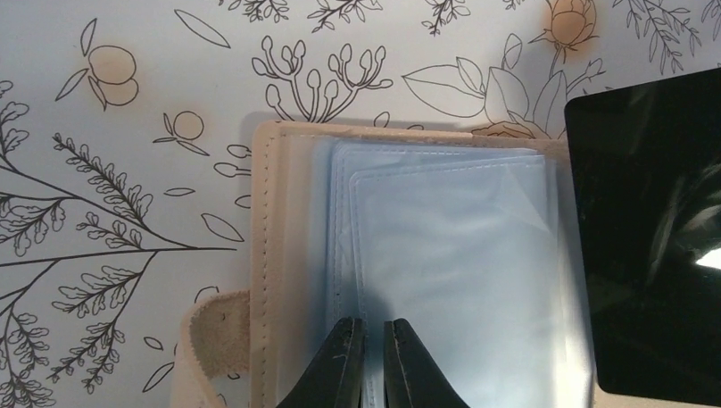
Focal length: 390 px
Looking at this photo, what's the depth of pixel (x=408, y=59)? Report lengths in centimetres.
10.5 cm.
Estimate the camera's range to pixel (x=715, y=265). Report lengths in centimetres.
9.0 cm.
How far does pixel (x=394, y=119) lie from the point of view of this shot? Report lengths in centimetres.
10.5 cm.
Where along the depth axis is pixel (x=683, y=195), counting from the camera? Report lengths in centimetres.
9.0 cm.
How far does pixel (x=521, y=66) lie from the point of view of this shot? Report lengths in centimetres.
11.4 cm.
